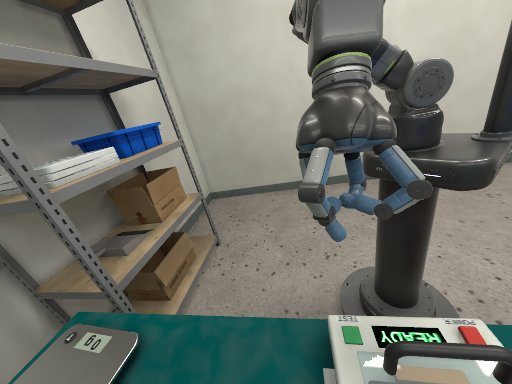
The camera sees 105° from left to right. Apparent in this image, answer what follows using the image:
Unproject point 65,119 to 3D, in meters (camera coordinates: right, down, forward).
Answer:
(-1.073, -0.408, 1.100)

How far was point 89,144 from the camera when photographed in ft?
3.347

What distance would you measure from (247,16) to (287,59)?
508 millimetres

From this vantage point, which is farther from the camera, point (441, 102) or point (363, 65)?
point (441, 102)

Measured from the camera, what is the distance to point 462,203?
155.6cm

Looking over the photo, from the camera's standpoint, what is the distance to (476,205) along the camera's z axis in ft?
4.931

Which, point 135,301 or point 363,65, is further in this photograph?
point 135,301

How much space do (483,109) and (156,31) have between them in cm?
319.3

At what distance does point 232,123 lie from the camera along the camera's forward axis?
221.7 centimetres

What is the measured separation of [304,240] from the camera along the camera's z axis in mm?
1565

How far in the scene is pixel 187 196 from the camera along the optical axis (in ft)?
5.025

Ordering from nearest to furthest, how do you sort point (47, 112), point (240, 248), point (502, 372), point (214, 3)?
point (502, 372) → point (47, 112) → point (240, 248) → point (214, 3)

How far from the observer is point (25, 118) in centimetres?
93.7

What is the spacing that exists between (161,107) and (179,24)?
809 mm

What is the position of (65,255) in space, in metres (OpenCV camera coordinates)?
(-0.998, 0.333, 1.024)

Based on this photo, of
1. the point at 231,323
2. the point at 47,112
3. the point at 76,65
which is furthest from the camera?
the point at 47,112

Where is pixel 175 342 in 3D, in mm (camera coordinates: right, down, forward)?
(-130, 242, 314)

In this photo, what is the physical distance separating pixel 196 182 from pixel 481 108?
2.638 m

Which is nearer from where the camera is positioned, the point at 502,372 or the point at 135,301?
the point at 502,372

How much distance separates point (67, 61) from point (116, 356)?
3.201ft

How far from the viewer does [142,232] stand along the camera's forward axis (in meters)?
1.144

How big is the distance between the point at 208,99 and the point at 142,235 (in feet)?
5.423

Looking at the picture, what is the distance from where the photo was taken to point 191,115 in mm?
2251
